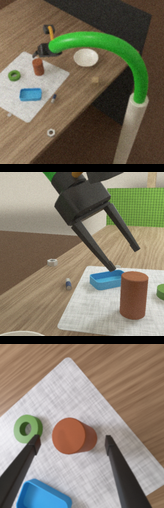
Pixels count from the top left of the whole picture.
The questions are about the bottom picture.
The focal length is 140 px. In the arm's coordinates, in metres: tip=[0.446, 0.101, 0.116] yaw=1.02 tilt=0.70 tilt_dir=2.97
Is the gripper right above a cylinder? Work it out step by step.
Cylinder: pixel (73, 436)
Spot straight below the gripper: (82, 440)
Gap right in the image ≈ -0.013 m
Gap up in the image ≈ 0.006 m
Image right, in the arm's axes = (cos(yaw), sin(yaw)) = (cos(1.02), sin(1.02)) = (0.523, 0.852)
Image up, in the arm's axes = (-sin(yaw), cos(yaw)) = (-0.852, 0.523)
Move = gap right * image right + gap up * image up = -0.013 * (0.523, 0.852) + 0.006 * (-0.852, 0.523) = (-0.012, -0.008) m
New position = tip + move = (0.446, 0.101) + (-0.012, -0.008) = (0.434, 0.093) m
Distance to move = sqrt((-0.012)^2 + (-0.008)^2) = 0.014 m
Lined up (within 0.02 m)? 0.014 < 0.02, so yes
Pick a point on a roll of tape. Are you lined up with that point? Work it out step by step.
Roll of tape: pixel (22, 427)
Spot straight below the gripper: (82, 440)
Gap right in the image ≈ -0.168 m
Gap up in the image ≈ 0.034 m
Image right, in the arm's axes = (cos(yaw), sin(yaw)) = (cos(1.02), sin(1.02)) = (0.523, 0.852)
Image up, in the arm's axes = (-sin(yaw), cos(yaw)) = (-0.852, 0.523)
Move = gap right * image right + gap up * image up = -0.168 * (0.523, 0.852) + 0.034 * (-0.852, 0.523) = (-0.117, -0.125) m
New position = tip + move = (0.446, 0.101) + (-0.117, -0.125) = (0.329, -0.024) m
Distance to move = sqrt((-0.117)^2 + (-0.125)^2) = 0.171 m
Lined up (within 0.02 m)? 0.171 >= 0.02, so no
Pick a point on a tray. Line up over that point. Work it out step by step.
Tray: pixel (41, 497)
Spot straight below the gripper: (82, 440)
Gap right in the image ≈ -0.113 m
Gap up in the image ≈ -0.115 m
Image right, in the arm's axes = (cos(yaw), sin(yaw)) = (cos(1.02), sin(1.02)) = (0.523, 0.852)
Image up, in the arm's axes = (-sin(yaw), cos(yaw)) = (-0.852, 0.523)
Move = gap right * image right + gap up * image up = -0.113 * (0.523, 0.852) + (-0.115) * (-0.852, 0.523) = (0.039, -0.156) m
New position = tip + move = (0.446, 0.101) + (0.039, -0.156) = (0.485, -0.055) m
Distance to move = sqrt(0.039^2 + (-0.156)^2) = 0.161 m
Lined up already (within 0.02 m)? 0.161 >= 0.02, so no
